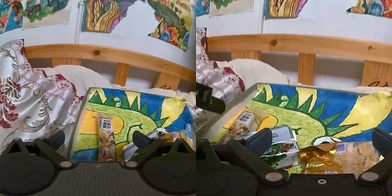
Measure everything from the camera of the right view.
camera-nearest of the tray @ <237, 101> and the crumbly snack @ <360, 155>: crumbly snack
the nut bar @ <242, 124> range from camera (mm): 297
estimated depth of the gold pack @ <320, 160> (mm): 208
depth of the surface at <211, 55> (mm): 594
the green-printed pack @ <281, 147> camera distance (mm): 227
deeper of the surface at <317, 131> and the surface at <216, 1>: surface at <216, 1>
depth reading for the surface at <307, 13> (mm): 484
